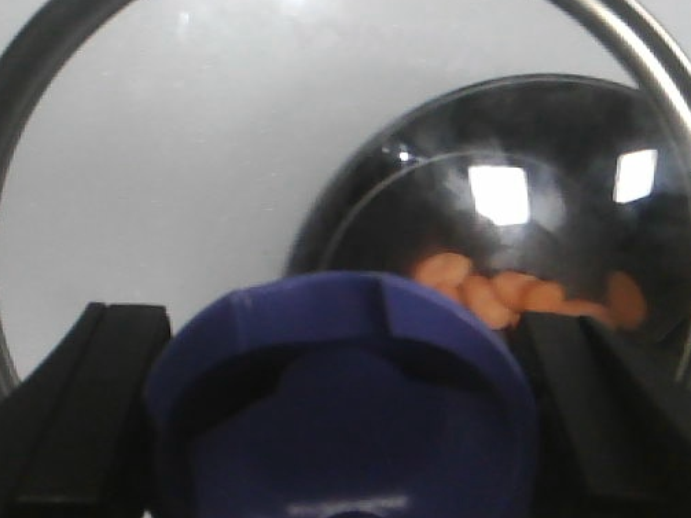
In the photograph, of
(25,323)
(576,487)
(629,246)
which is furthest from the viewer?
(25,323)

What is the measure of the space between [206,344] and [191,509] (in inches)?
0.97

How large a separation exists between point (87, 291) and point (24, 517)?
0.24 m

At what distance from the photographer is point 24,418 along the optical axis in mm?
80

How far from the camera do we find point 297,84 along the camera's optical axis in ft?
1.00

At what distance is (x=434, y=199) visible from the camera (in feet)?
0.95

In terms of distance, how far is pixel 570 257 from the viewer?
29.4 cm

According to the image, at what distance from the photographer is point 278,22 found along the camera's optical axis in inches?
12.03

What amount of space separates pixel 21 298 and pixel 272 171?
0.12 meters

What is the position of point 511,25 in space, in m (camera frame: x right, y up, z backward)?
(0.077, 0.108, -0.305)

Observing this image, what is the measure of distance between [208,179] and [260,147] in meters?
0.03

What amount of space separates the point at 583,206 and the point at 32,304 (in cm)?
24.1

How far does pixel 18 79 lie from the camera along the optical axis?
0.14 m

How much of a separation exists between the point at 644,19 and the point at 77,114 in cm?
23.9

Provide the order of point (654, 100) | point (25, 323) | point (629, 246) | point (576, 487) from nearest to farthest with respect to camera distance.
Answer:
1. point (576, 487)
2. point (654, 100)
3. point (629, 246)
4. point (25, 323)

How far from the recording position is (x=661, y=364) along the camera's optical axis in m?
0.24

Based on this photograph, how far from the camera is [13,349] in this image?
11.79 inches

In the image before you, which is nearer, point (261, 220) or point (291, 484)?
point (291, 484)

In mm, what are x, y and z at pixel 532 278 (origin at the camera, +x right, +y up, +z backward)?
(83, -8, -303)

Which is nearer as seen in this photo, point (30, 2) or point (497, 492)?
point (497, 492)

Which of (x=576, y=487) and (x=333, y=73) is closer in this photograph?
(x=576, y=487)

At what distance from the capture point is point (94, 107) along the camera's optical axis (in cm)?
30.3

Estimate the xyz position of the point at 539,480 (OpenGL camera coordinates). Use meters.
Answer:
(0.026, -0.030, -0.095)
